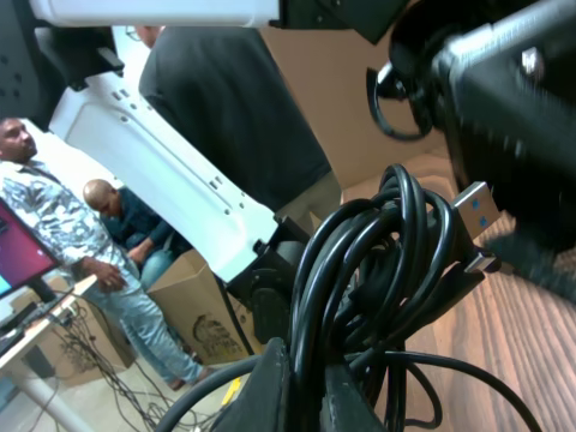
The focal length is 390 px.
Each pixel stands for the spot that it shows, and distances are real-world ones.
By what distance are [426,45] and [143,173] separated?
0.747 ft

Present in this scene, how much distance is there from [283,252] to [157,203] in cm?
11.2

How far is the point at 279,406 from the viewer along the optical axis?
2.57 inches

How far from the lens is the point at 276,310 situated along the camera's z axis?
1.058 ft

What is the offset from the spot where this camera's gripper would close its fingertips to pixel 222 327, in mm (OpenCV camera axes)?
(-329, 522, 1874)

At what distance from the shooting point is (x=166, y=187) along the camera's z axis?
0.32m

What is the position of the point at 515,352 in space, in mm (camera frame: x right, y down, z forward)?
(189, 113, 314)

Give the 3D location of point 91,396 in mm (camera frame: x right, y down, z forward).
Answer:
(-1144, 1056, 2316)

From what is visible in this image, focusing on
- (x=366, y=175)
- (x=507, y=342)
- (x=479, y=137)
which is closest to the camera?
(x=479, y=137)

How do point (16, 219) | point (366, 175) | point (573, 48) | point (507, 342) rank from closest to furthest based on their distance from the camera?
point (573, 48), point (507, 342), point (366, 175), point (16, 219)

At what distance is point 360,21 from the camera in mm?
209

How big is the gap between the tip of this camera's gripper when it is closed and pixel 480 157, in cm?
11.5

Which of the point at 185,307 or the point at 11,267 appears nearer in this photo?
the point at 11,267

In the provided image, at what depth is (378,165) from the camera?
86.2 cm

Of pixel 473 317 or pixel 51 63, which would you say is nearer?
pixel 51 63

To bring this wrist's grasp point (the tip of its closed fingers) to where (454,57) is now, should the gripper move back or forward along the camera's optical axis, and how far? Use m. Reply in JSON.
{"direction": "forward", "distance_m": 0.031}

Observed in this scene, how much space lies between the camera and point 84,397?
7.698 feet

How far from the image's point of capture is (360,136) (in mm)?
841

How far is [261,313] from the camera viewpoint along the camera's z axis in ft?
1.06

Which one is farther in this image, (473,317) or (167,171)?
(473,317)

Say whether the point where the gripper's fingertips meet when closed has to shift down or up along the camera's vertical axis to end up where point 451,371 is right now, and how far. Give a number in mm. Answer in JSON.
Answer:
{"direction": "down", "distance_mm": 101}

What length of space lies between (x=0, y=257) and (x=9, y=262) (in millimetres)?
34

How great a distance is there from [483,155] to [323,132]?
2.366ft

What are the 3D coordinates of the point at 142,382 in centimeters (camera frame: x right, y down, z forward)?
(-80.4, 92.0, 218.5)

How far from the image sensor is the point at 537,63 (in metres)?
0.12

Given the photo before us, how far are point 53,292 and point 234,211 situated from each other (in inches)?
67.25

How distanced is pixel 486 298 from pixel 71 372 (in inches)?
104.05
